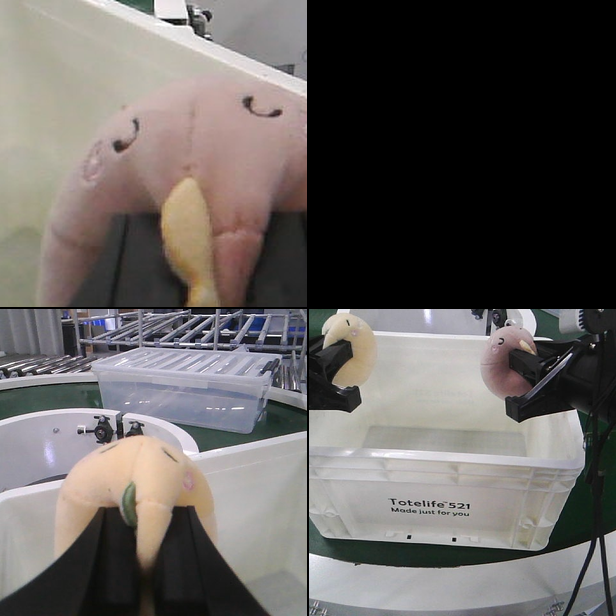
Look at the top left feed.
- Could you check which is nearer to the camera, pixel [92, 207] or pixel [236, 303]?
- Pixel [236, 303].
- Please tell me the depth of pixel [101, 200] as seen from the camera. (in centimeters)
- 12.2 centimeters.
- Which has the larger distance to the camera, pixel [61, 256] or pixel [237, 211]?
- Pixel [61, 256].
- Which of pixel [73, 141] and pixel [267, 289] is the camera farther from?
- Pixel [73, 141].
